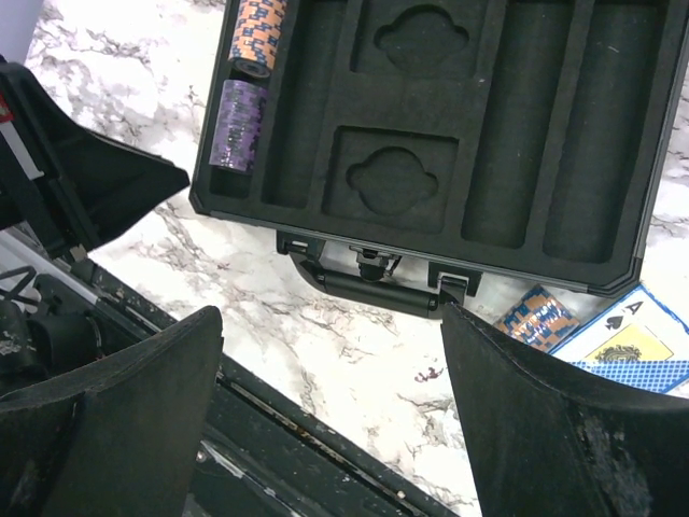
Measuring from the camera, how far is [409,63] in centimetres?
31.4

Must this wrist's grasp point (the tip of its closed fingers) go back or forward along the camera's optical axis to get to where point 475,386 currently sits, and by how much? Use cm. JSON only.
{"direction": "back", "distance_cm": 3.9}

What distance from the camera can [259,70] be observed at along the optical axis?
13.30 inches

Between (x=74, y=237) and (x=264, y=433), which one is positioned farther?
(x=264, y=433)

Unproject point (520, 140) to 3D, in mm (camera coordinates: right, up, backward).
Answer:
(120, 84, -292)

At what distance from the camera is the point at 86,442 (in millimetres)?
73

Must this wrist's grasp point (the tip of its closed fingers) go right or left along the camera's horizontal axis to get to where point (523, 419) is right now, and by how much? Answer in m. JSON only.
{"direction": "right", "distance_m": 0.039}

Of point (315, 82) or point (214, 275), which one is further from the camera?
point (214, 275)

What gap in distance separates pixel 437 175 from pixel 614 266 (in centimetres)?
12.6

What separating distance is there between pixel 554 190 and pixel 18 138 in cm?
30.9

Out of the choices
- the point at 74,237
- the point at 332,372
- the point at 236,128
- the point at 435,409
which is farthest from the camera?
the point at 332,372

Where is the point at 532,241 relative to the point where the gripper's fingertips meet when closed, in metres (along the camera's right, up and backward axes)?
(0.124, 0.032, -0.121)

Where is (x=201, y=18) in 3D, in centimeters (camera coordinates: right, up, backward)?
(-14.7, 24.4, -41.9)

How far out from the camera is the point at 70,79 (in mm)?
480

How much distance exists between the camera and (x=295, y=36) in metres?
0.333

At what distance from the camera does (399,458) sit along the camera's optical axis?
36.0cm

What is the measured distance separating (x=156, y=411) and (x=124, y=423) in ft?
0.046

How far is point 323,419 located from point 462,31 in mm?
336

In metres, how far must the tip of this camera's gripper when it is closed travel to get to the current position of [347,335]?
0.230

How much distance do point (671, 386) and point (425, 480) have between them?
19.6cm

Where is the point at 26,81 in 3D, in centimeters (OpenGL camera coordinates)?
(-14.8, 8.3, -19.2)

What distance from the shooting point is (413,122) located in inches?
11.61

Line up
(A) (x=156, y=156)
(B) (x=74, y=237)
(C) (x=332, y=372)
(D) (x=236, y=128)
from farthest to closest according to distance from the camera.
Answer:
(C) (x=332, y=372)
(D) (x=236, y=128)
(A) (x=156, y=156)
(B) (x=74, y=237)

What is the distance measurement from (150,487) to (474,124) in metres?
0.269

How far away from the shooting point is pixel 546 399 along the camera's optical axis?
0.230 ft

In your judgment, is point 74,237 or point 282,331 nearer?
point 74,237

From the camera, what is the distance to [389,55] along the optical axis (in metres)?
0.317
